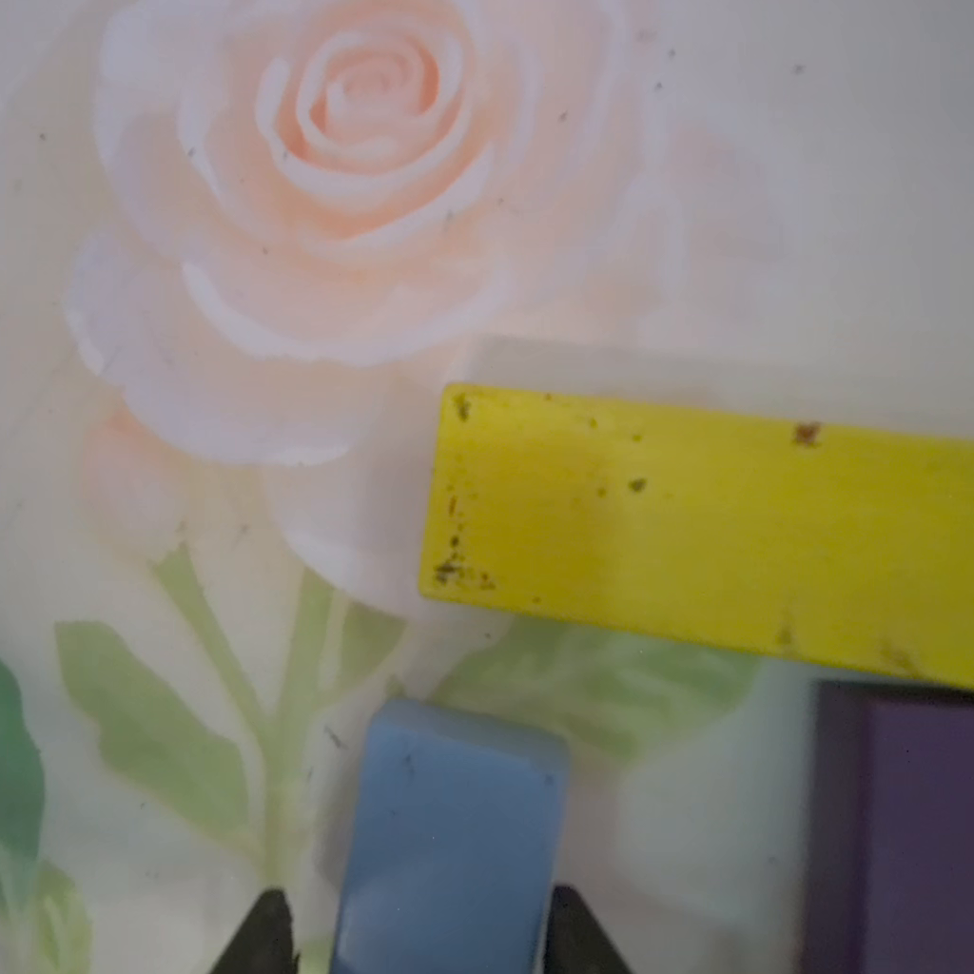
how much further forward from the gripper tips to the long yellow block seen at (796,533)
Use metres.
0.011

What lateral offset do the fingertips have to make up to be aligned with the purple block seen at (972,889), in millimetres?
70 to the right

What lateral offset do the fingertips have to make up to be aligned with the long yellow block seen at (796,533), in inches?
1.9 to the right

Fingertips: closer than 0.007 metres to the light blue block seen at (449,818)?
no

